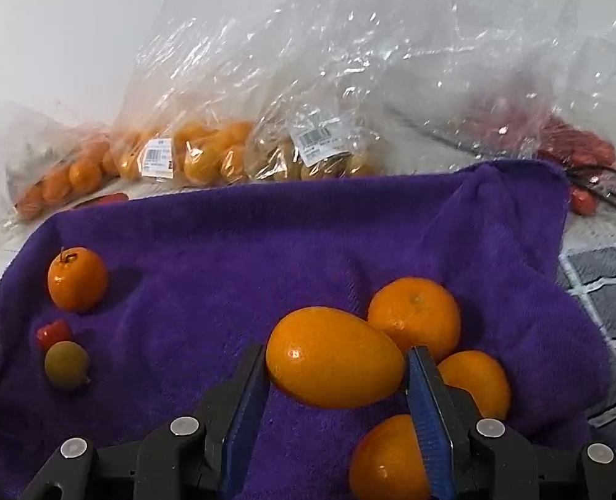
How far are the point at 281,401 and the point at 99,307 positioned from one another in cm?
14.1

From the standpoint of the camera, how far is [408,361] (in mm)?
108

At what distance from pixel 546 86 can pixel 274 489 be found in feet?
0.878

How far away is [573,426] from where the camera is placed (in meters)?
0.090

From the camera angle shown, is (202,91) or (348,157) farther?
(202,91)

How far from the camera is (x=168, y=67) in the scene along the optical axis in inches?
12.32

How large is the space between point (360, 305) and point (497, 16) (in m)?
0.181

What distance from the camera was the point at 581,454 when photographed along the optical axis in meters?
0.056

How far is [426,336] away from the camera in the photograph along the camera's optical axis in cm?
13.9

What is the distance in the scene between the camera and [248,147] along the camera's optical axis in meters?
0.305

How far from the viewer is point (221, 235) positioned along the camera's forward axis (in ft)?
0.800

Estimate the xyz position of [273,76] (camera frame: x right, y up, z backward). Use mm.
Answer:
(-32, 149, -302)

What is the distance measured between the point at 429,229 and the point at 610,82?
0.787ft

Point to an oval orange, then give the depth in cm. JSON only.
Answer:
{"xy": [334, 357], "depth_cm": 10.0}

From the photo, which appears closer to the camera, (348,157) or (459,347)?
(459,347)

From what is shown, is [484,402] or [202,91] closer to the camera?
[484,402]

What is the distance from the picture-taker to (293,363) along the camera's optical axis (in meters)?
0.101

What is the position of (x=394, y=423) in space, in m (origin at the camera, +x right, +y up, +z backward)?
(0.028, -0.057, -0.113)
